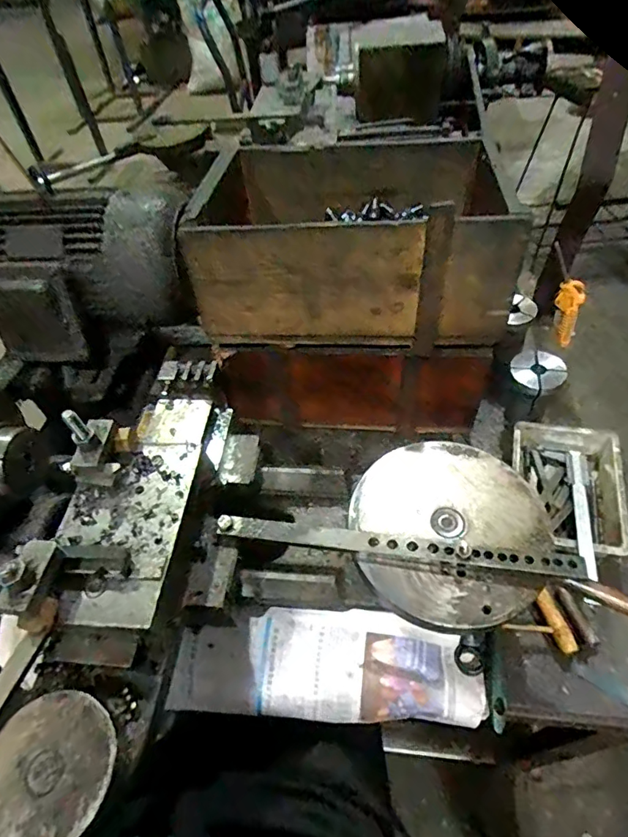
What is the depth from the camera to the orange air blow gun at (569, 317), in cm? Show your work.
Edges: (580, 281), (559, 345)
Physical span across the line of sight ≈ 11.4 cm
Span in the image = sqrt((580 - 559)^2 + (345 - 281)^2) = 67 px
Focal length ≈ 480 px
Depth = focal length * physical span / span in the image = 480 * 11.4 / 67 = 81.7 cm
